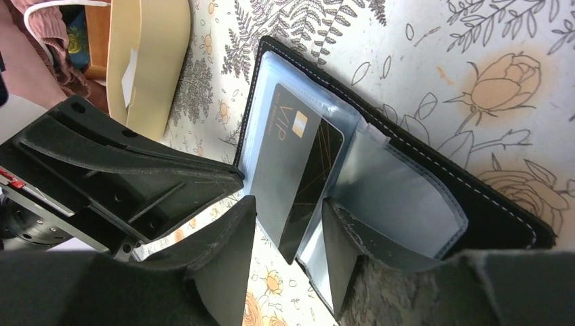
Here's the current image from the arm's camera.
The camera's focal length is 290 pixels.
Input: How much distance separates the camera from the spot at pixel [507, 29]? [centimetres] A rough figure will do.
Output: 9 cm
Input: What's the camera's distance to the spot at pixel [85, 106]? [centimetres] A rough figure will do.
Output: 18 cm
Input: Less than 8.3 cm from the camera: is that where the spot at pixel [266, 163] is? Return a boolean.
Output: false
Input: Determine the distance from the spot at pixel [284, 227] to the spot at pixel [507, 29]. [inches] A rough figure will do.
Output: 5 in
